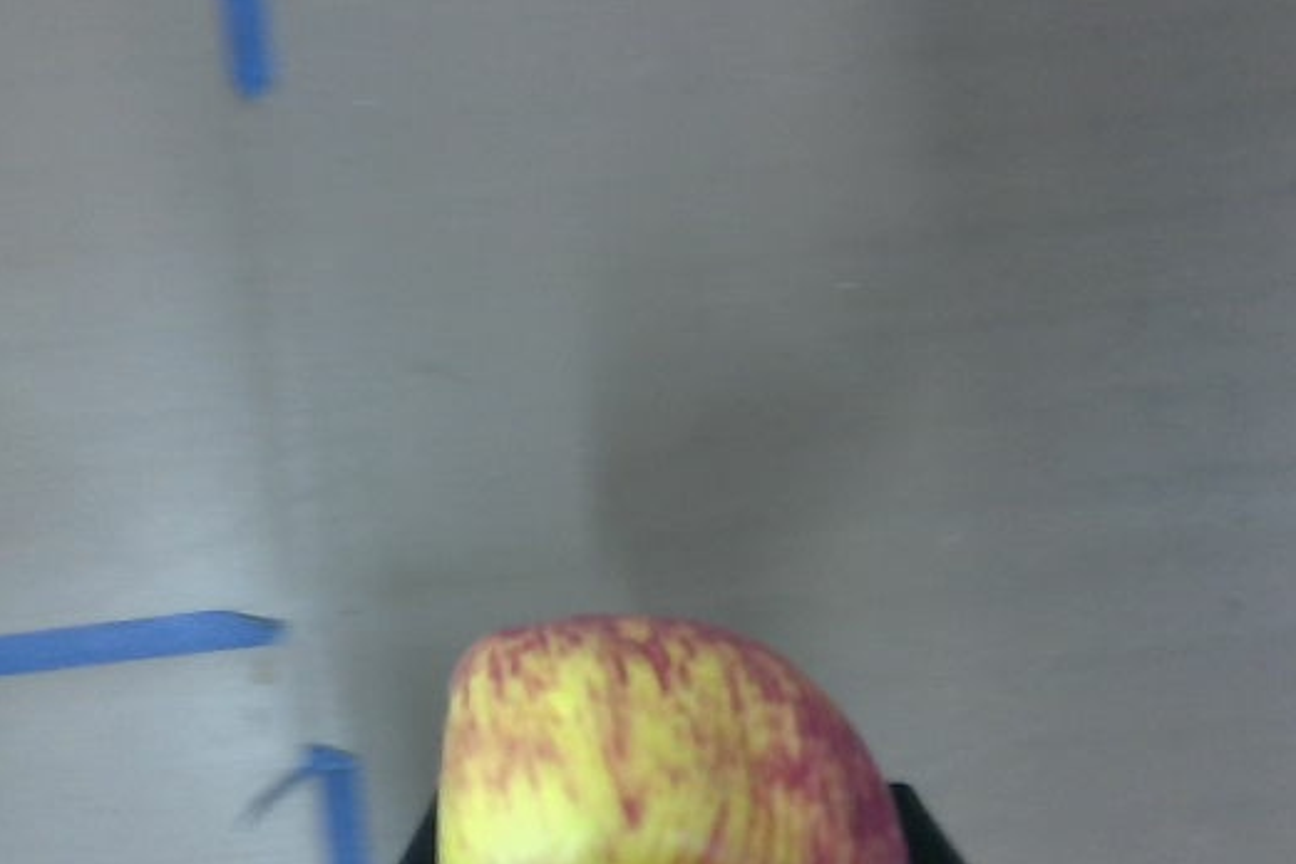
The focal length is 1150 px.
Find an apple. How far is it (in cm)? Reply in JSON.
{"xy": [676, 862], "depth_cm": 11.4}
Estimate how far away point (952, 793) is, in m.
0.263
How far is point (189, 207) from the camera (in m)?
0.251
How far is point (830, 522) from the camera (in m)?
0.256
